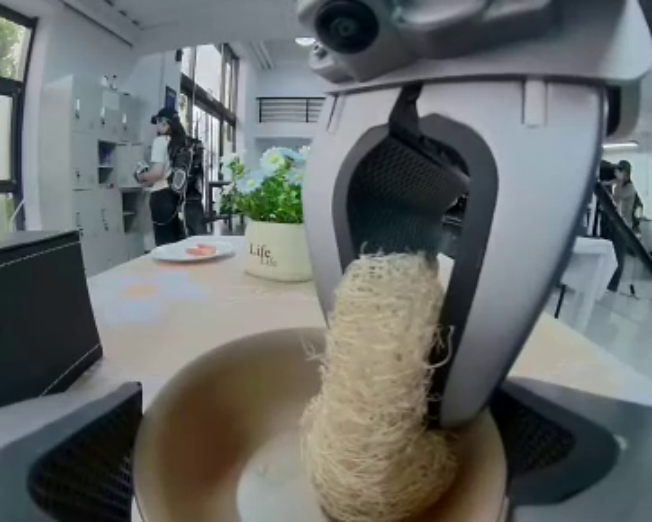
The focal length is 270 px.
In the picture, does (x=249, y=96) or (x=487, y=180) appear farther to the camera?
(x=249, y=96)

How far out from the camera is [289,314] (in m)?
0.267

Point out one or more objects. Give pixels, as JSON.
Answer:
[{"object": "tan bowl", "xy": [222, 504]}]

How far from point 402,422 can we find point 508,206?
7.4 centimetres

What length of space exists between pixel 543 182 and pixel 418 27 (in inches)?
2.44

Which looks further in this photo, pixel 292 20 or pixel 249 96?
pixel 249 96

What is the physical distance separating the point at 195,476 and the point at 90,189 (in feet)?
8.093

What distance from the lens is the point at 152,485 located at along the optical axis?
0.051m

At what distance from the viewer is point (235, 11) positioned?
2144 millimetres

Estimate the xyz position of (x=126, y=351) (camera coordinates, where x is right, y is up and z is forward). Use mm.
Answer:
(-155, -72, 179)

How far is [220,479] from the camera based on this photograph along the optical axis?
0.088 m

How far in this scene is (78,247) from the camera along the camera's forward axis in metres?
0.146

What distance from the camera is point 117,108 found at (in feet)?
6.040

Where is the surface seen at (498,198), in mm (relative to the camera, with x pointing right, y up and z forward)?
(52, 19, 74)

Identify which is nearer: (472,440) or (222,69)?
(472,440)

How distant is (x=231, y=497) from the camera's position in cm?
8.5

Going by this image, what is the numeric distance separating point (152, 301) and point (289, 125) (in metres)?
4.651

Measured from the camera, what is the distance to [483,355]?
0.077 meters
